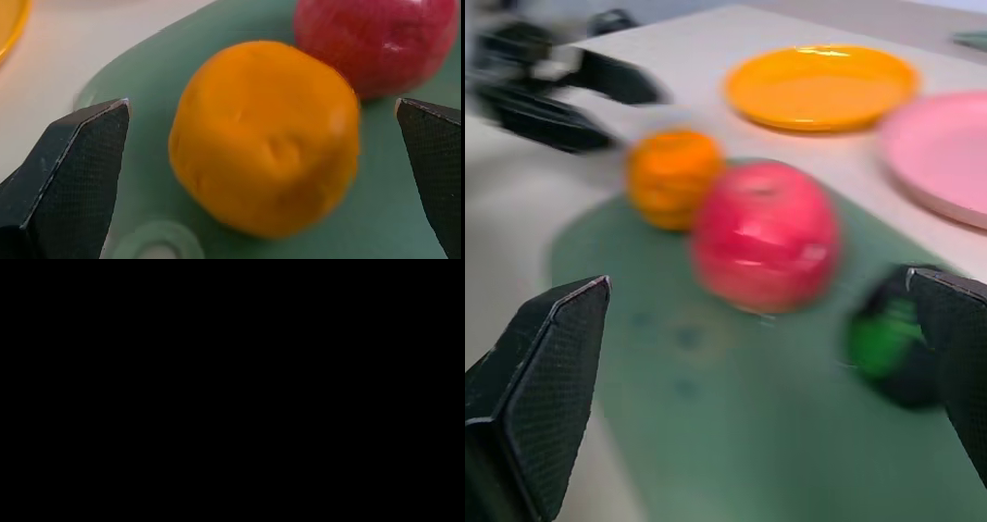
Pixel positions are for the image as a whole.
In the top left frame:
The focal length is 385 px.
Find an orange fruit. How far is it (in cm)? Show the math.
Position in the image: (263, 133)
Edges: (182, 93), (349, 185)
Apparent span = √((349 - 182)² + (185 - 93)²) = 191 px
Actual span ≈ 6.2 cm
Depth = focal length × actual span / apparent span = 385 × 6.2 / 191 = 12.5 cm
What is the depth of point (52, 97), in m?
0.197
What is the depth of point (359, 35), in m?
0.163
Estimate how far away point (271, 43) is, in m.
0.148
